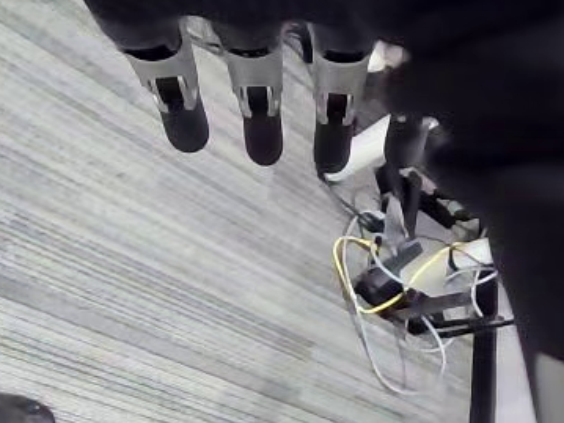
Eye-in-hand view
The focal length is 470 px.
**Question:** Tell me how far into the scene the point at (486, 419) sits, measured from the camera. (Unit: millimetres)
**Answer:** Roughly 872 mm from the viewpoint.

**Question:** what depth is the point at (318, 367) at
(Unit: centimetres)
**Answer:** I'd say 75.3 cm.

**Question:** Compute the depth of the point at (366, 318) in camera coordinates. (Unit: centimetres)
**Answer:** Roughly 83.9 cm.

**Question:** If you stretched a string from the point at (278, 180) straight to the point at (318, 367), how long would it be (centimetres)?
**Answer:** ~31.9 cm

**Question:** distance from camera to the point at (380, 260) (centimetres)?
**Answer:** I'd estimate 86.2 cm.

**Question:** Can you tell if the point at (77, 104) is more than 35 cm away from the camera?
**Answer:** Yes.

